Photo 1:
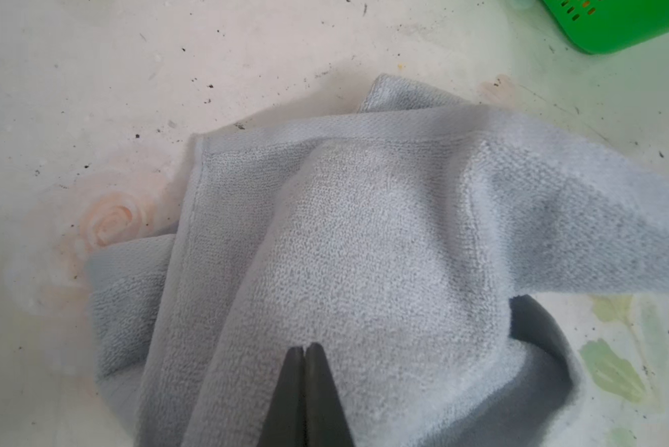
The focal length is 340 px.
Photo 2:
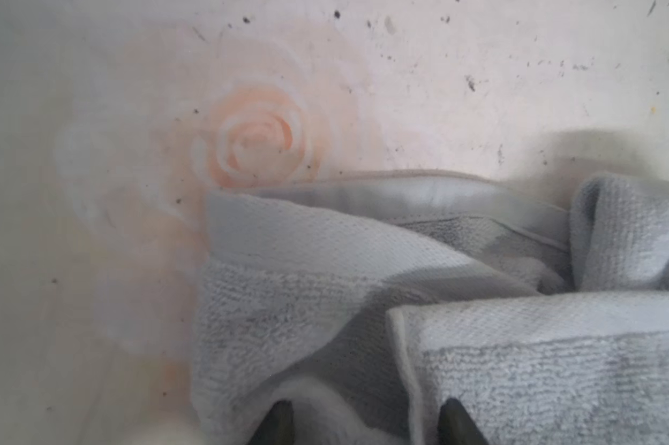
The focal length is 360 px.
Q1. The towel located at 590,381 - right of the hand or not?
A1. Yes.

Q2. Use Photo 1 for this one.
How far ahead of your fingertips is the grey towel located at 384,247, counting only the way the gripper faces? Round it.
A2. 4 cm.

